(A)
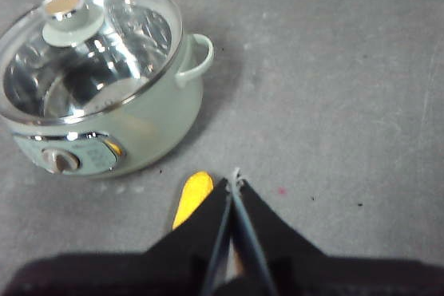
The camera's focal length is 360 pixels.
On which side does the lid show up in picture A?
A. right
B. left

B

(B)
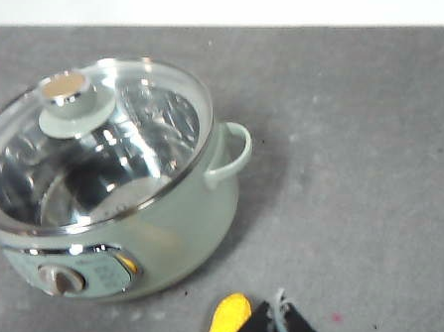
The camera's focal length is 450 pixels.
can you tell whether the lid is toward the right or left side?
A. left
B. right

A

